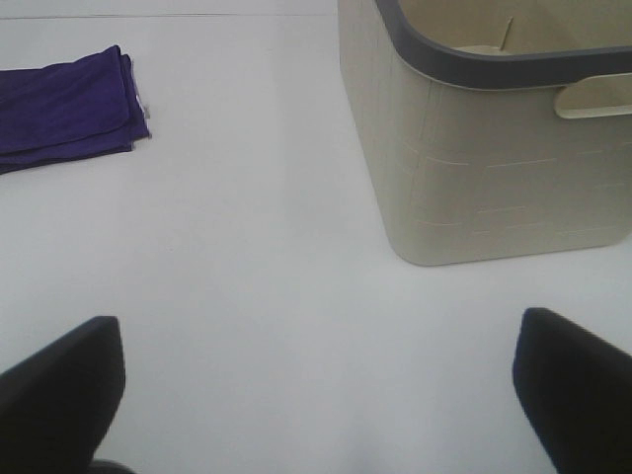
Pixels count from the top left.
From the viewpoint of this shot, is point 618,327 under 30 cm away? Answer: Nope.
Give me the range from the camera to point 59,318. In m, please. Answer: 0.389 m.
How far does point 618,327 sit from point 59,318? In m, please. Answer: 0.437 m.
